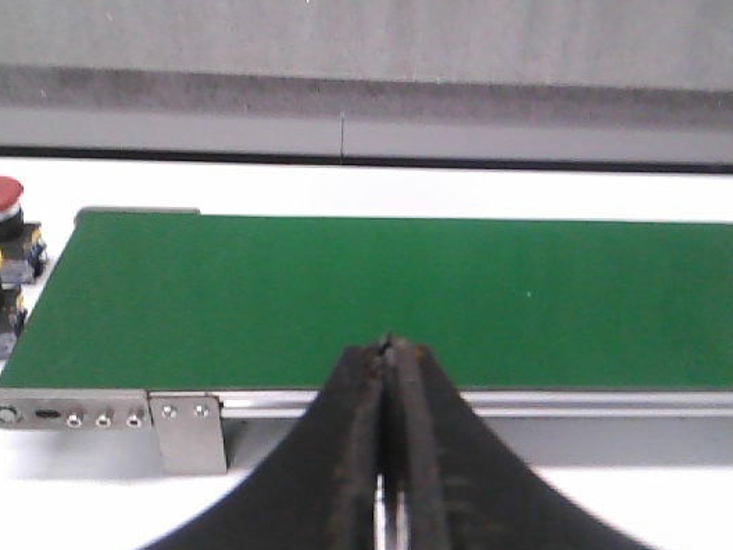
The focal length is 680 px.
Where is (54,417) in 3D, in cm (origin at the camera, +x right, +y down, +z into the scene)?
(-15.3, 7.0, 34.7)

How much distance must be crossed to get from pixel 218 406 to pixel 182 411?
0.018m

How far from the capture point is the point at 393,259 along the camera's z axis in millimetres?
430

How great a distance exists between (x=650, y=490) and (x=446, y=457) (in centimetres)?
36.2

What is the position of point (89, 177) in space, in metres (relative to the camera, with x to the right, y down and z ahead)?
(-0.242, -0.086, 0.600)

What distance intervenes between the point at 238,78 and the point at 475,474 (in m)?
0.533

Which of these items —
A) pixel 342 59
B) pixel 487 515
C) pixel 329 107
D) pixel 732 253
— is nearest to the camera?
pixel 487 515

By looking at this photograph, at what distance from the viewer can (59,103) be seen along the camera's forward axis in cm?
58.1

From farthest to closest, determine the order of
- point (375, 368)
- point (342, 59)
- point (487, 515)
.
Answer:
point (342, 59) → point (375, 368) → point (487, 515)

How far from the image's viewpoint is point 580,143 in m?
0.621

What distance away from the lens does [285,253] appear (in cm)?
42.9

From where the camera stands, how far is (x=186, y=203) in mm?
576

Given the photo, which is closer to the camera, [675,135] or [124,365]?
[124,365]

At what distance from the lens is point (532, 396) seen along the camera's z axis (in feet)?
1.171

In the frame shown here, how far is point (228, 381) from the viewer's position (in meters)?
0.352

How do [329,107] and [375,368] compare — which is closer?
[375,368]

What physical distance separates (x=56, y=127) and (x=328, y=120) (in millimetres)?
238

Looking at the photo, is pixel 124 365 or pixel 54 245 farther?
pixel 54 245

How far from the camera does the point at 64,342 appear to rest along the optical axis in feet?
1.206

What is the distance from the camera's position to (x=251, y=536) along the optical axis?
0.065 metres

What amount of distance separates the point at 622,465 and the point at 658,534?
1.65 inches

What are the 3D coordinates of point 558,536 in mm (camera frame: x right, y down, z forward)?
(18, 24, 65)

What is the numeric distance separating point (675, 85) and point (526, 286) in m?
0.297
